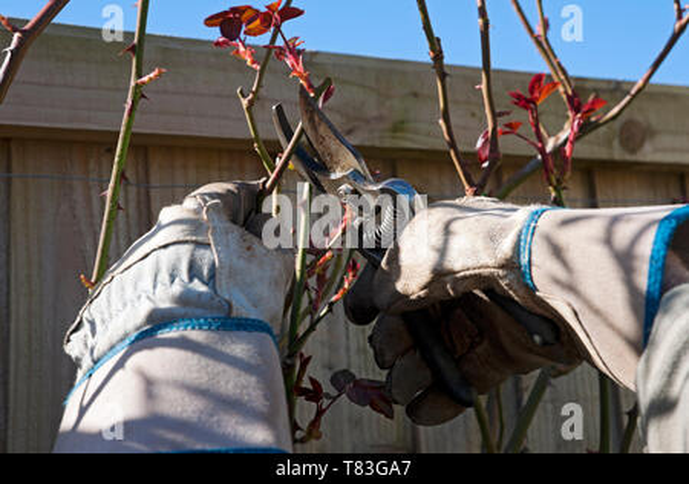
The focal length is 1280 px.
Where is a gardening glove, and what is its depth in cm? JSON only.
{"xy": [184, 336], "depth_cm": 62.6}
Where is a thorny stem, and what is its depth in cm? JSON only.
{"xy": [299, 294], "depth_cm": 73.4}
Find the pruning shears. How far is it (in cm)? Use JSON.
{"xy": [359, 179], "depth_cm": 74.4}
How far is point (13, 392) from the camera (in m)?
0.863
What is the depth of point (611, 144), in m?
1.084
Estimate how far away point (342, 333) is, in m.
0.970
